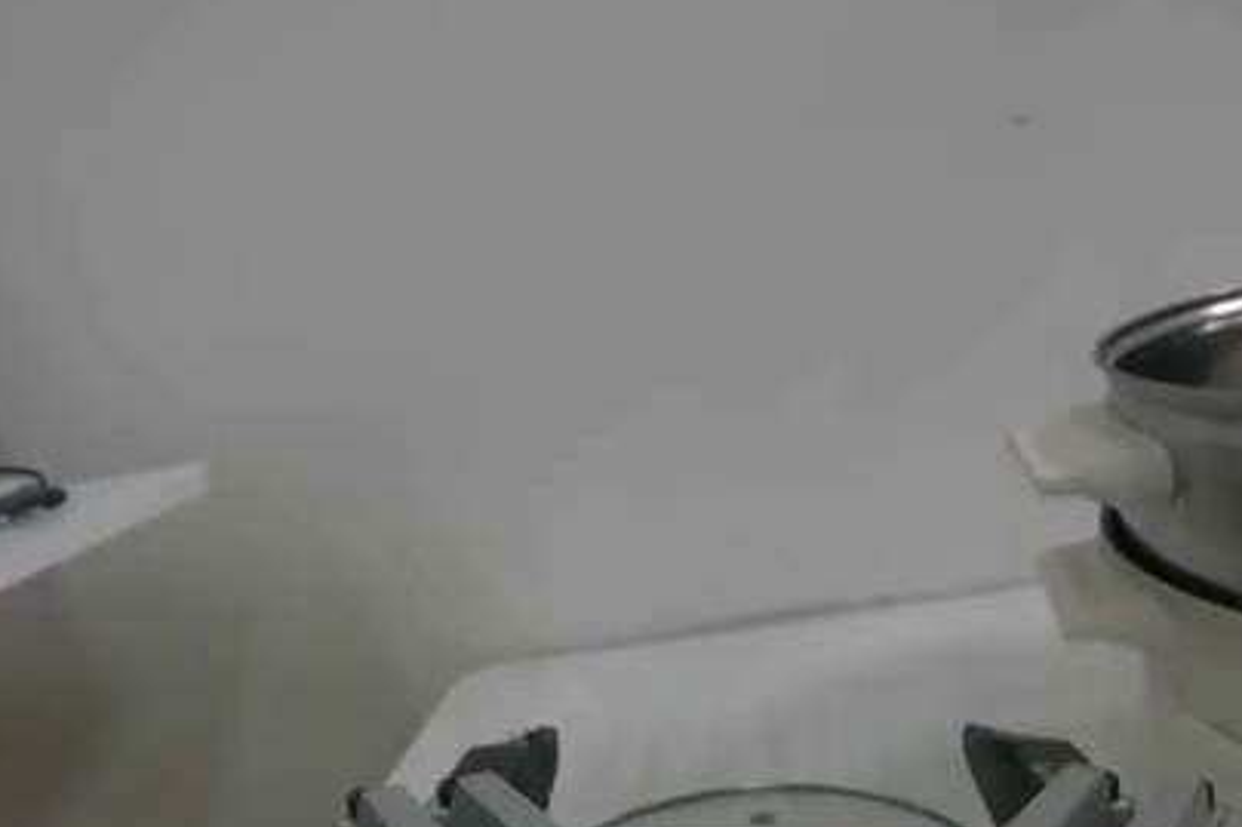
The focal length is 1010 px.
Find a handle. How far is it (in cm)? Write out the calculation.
Position in the image: (1086, 456)
Opposite edges: (1041, 490), (1147, 440)
Apparent span = sqrt((1147 - 1041)^2 + (490 - 440)^2) = 117 px
Physical span ≈ 3.9 cm
Distance from the camera = focal length * physical span / apparent span = 1010 * 3.9 / 117 = 33.7 cm
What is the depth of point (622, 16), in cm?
66.2
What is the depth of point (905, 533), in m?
0.75
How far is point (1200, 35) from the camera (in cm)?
63.7
